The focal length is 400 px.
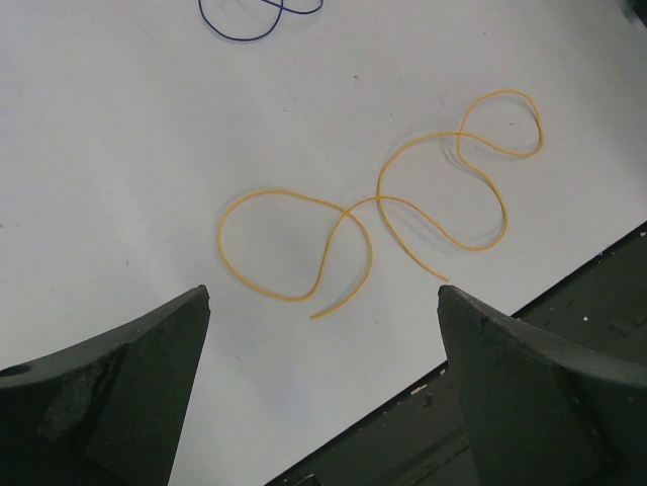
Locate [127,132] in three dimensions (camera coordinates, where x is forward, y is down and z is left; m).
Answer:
(0.342, -0.099, 0.174)

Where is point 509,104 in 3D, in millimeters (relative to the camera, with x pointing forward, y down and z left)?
(352, -127, -163)

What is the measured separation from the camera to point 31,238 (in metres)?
0.330

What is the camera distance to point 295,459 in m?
0.315

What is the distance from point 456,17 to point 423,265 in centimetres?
23.1

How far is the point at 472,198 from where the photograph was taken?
341 millimetres

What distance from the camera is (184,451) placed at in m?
0.314

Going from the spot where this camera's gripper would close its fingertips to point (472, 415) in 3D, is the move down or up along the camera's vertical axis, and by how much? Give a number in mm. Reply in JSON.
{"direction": "down", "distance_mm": 32}

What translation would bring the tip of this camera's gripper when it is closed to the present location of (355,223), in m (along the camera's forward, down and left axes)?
(0.188, -0.037, -0.026)

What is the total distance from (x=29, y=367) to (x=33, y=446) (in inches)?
0.86

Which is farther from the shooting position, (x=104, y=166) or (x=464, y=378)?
(x=104, y=166)

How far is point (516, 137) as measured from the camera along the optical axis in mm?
348

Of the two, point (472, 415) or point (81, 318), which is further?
point (81, 318)

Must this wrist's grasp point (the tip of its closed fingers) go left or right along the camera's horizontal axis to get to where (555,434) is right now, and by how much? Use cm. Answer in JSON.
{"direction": "right", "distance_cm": 4.5}

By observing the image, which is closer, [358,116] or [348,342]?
[348,342]

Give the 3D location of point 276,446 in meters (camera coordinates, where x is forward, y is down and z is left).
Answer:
(0.316, 0.160, 0.041)

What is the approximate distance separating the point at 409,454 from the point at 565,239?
0.223 m

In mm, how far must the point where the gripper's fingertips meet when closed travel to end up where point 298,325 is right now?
185

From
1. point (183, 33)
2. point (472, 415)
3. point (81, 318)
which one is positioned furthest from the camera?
point (183, 33)

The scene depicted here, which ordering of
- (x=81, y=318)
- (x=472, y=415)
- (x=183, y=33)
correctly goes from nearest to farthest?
(x=472, y=415), (x=81, y=318), (x=183, y=33)

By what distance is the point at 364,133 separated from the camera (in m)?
0.346

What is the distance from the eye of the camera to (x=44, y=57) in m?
0.348

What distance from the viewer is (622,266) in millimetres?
334

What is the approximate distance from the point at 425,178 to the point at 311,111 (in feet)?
0.378

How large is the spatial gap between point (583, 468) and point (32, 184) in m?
0.410

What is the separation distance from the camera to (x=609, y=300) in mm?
330

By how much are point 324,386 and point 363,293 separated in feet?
0.270
